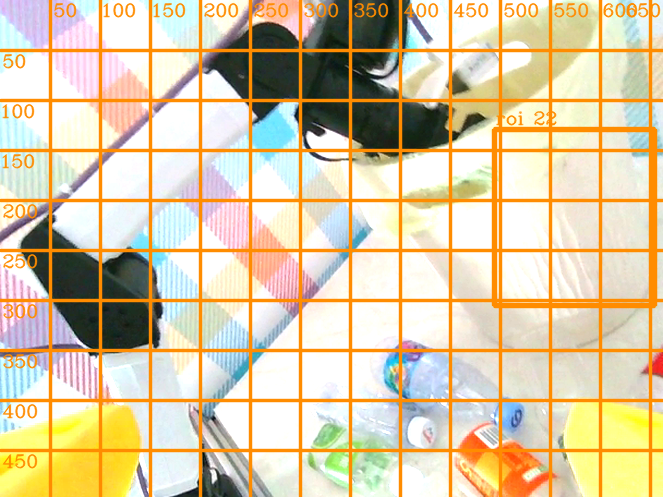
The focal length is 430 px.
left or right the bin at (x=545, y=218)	right
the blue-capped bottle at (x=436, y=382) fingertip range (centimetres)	42.2
